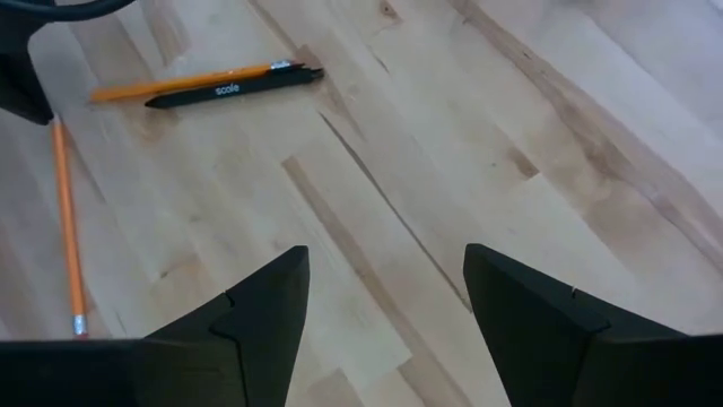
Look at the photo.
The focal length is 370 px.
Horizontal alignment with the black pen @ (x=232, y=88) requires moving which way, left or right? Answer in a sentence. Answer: To bring the tool in line with the black pen @ (x=232, y=88), nudge it left.
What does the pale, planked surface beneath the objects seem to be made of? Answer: It seems to be made of wood.
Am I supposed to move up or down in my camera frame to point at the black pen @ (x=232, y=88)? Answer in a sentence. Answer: To point right at the black pen @ (x=232, y=88), the image-frame shift for the gripper is up.
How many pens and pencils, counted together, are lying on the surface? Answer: Three
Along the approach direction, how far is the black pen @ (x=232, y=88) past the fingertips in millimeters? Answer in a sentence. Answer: Measured along the approach axis, the fingertips are short of the black pen @ (x=232, y=88) by 185 mm.
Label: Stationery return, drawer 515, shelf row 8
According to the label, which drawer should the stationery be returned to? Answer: The stationery should be returned to drawer 515.
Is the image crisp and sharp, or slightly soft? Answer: Slightly soft
